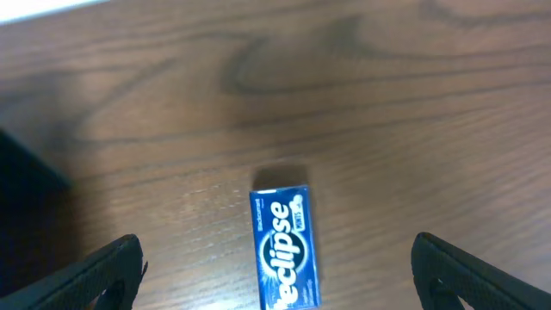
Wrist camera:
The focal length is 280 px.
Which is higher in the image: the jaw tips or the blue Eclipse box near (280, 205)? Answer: The blue Eclipse box near (280, 205).
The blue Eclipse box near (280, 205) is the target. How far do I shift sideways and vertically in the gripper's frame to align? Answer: 0.4 cm to the right, 3.4 cm down.
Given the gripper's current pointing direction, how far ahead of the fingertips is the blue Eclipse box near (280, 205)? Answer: Approx. 7.9 cm.
